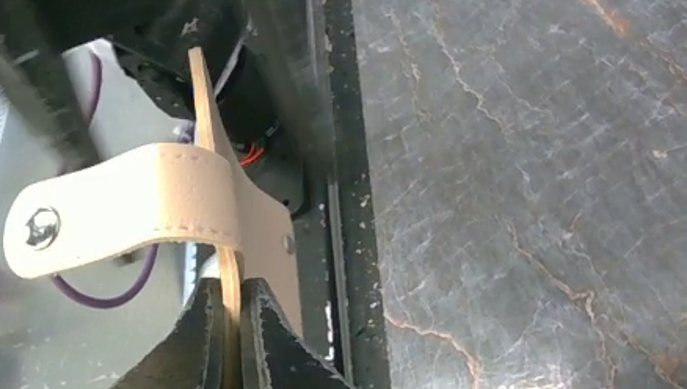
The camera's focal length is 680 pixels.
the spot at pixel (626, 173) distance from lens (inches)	14.5
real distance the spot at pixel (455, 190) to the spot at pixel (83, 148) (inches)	11.5
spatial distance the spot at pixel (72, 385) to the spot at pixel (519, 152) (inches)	15.3
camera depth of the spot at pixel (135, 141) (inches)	24.9
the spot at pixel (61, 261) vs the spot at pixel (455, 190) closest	spot at pixel (61, 261)
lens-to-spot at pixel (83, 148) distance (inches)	6.1
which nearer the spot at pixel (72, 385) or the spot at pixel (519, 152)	spot at pixel (519, 152)
